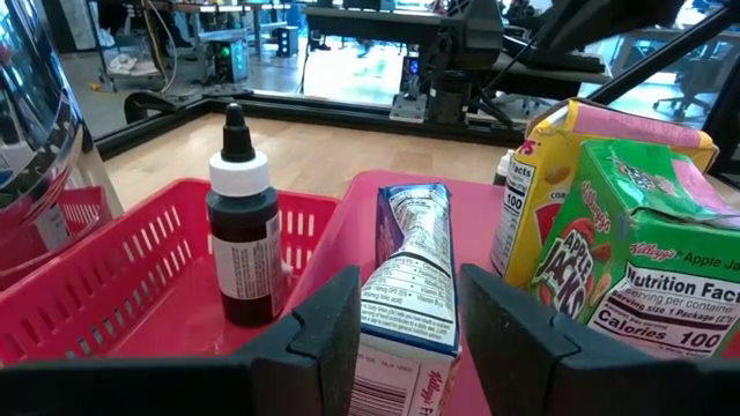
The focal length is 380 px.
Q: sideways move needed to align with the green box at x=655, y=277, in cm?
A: For the green box at x=655, y=277: 6.9 centimeters right.
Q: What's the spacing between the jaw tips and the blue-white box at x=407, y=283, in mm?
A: 26 millimeters.
